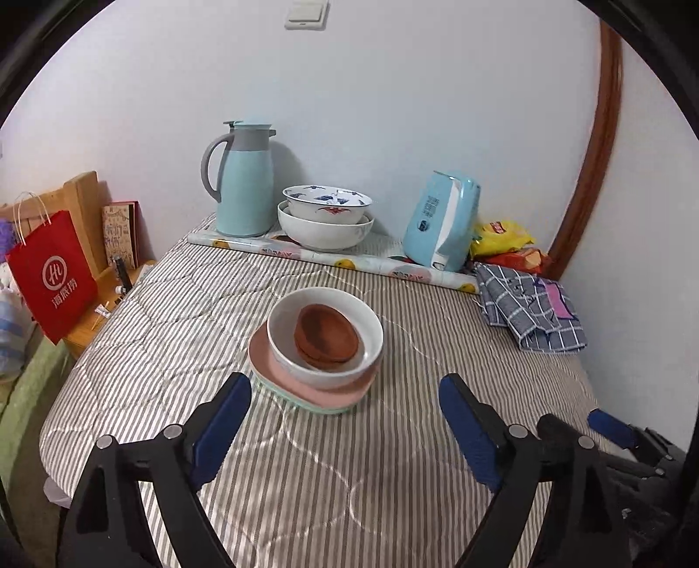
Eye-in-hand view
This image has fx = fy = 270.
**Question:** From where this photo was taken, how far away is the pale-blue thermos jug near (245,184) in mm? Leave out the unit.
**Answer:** 461

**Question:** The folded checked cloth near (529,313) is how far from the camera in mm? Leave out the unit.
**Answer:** 413

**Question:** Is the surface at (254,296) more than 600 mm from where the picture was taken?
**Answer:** no

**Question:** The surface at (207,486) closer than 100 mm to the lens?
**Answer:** no

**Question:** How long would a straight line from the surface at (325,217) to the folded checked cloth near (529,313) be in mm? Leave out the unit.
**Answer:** 414

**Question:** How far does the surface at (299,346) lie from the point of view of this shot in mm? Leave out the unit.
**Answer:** 270

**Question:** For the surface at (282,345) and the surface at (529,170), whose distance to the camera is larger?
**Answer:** surface at (529,170)

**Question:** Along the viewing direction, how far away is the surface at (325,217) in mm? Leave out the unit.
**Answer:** 457

